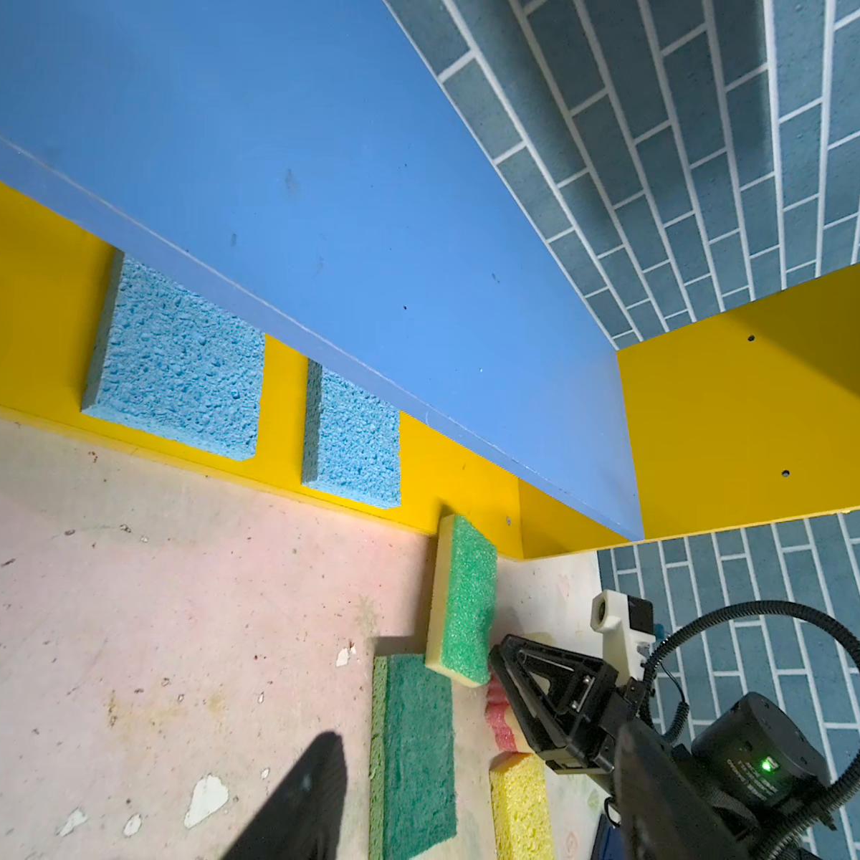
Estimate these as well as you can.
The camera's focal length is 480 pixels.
**Pulling the light blue sponge @ column 176, row 368 to centre it in the picture: is the trailing edge its left or right side?**
left

**Would pushing the green-backed sponge @ column 411, row 694 to the right, as seen from the camera, move it toward the light blue sponge @ column 176, row 368?**
no

